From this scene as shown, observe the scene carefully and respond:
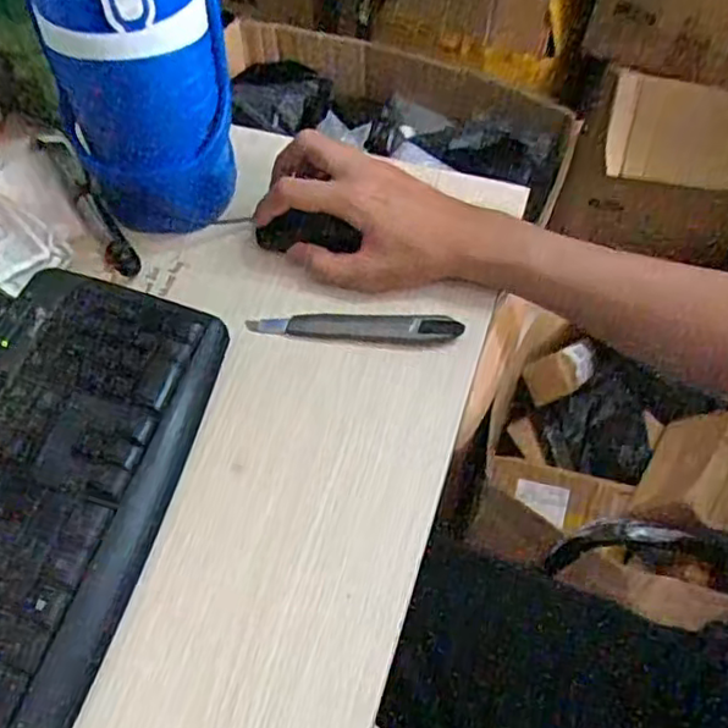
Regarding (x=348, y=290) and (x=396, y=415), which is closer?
(x=396, y=415)

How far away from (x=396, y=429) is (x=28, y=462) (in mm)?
232

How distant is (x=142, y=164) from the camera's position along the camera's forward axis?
57.6 cm

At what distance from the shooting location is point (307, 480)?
486mm

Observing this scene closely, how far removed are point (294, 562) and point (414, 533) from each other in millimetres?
77

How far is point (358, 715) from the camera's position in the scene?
406 millimetres

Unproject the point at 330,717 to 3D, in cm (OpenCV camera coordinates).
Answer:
(-1.9, 19.5, 40.3)

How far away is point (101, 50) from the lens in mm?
461

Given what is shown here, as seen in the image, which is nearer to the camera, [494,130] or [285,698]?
[285,698]

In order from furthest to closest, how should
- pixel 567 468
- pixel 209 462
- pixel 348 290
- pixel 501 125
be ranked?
pixel 567 468, pixel 501 125, pixel 348 290, pixel 209 462

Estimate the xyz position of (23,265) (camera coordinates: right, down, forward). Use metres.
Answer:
(-0.243, -0.069, 0.530)

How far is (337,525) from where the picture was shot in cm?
47.3

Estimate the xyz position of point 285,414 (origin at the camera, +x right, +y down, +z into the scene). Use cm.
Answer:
(-5.4, 3.6, 51.0)

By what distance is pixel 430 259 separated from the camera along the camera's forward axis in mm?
550

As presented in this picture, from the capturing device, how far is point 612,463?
1.112 m

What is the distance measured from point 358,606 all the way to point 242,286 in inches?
9.98

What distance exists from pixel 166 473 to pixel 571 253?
1.031 ft

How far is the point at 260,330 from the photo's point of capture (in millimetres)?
536

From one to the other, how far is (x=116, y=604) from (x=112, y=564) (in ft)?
0.073

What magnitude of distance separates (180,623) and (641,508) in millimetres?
795

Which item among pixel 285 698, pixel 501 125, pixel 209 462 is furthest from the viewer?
pixel 501 125

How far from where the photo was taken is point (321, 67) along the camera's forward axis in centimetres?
104.7

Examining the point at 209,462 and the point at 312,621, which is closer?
the point at 312,621
